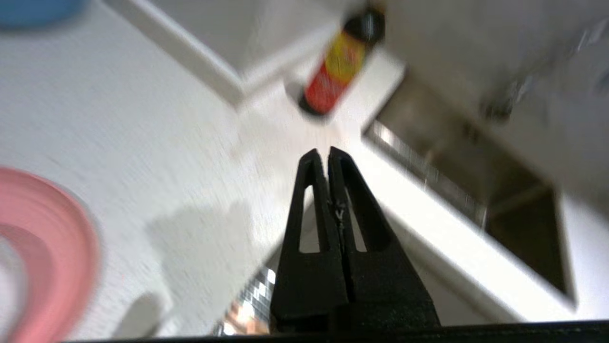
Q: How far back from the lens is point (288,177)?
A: 0.417 metres.
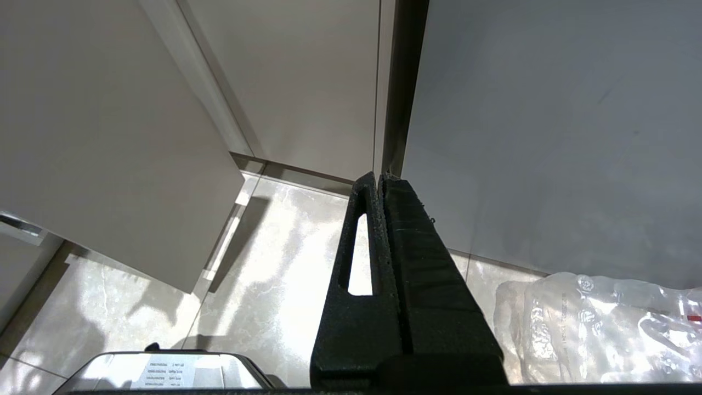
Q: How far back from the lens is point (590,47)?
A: 0.246 metres.
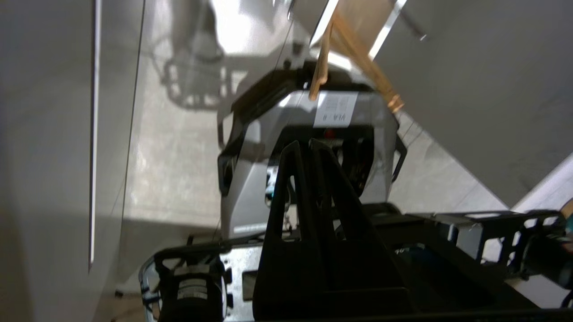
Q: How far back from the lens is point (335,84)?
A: 0.737 metres.
